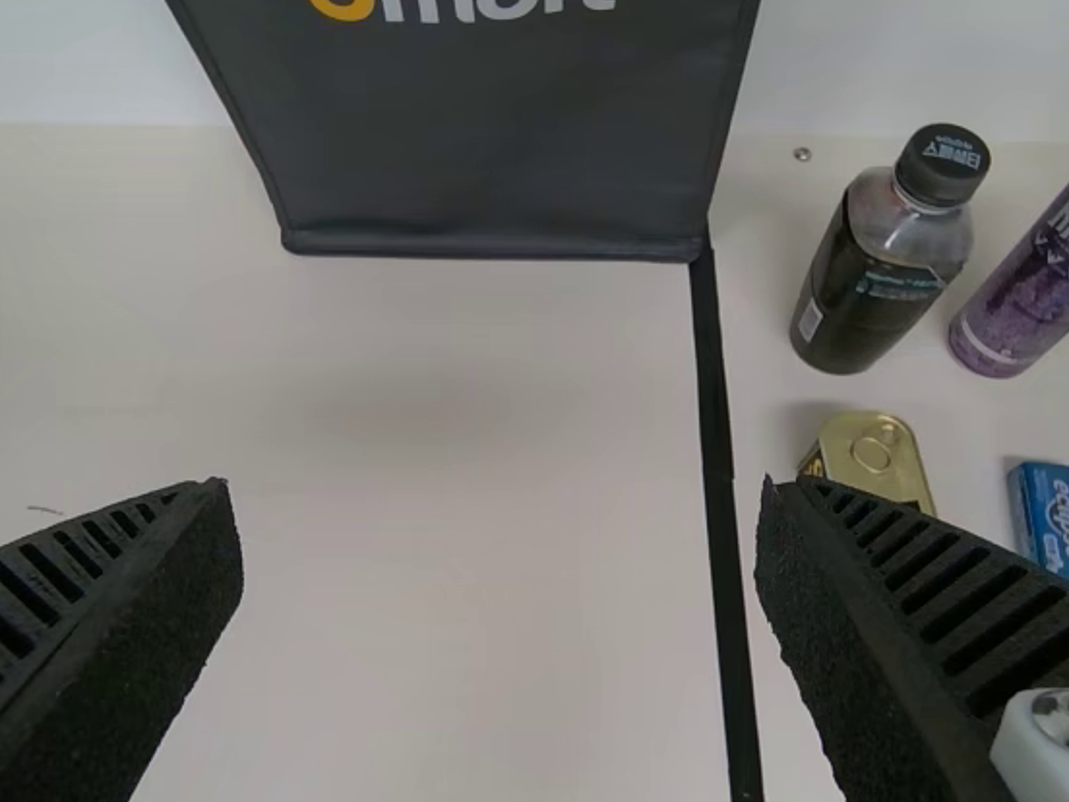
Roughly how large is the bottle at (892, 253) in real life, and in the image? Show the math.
Physical size ≈ 16.0 cm
Opposite edges: (836, 372), (953, 125)
Size in the image = sqrt((953 - 836)^2 + (372 - 125)^2) = 273 px
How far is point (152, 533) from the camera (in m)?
0.093
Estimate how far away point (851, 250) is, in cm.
41.2
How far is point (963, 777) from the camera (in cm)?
6.2
